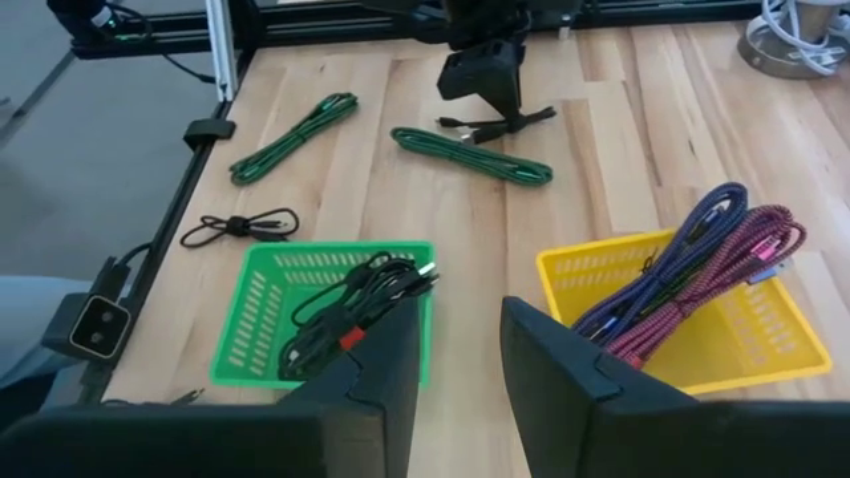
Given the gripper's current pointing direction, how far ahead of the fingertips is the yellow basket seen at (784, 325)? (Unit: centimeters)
That'd be 14.8 cm.
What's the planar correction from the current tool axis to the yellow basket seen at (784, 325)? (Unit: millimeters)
Aligning the claw with the yellow basket seen at (784, 325) in the gripper's own frame takes 228 mm right and 95 mm down.
